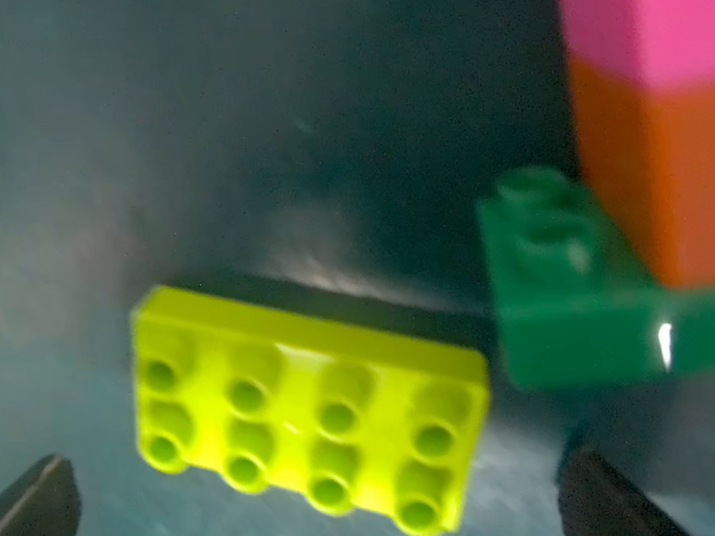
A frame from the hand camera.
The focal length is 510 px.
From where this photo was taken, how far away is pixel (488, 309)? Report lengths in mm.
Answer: 96
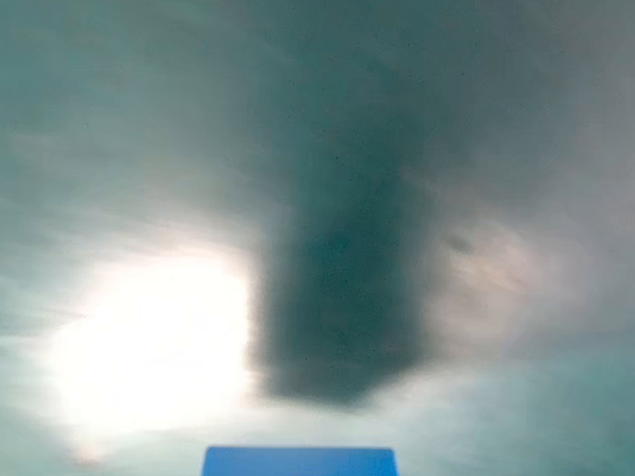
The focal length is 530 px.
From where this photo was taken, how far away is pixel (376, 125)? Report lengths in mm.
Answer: 100
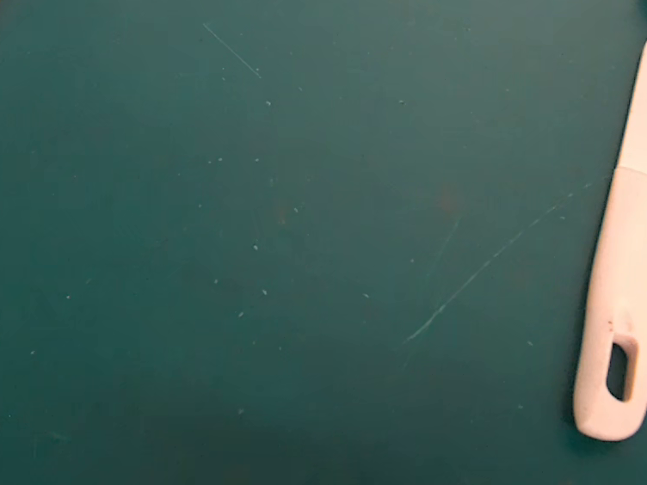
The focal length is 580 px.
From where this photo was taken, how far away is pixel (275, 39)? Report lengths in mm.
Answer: 280
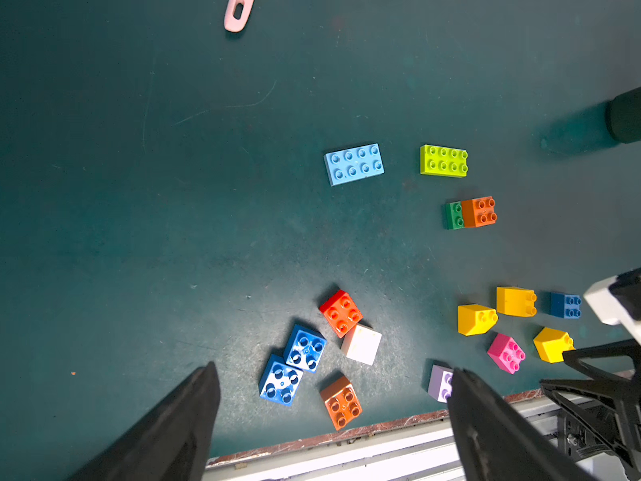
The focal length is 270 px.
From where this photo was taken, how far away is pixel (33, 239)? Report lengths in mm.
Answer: 220
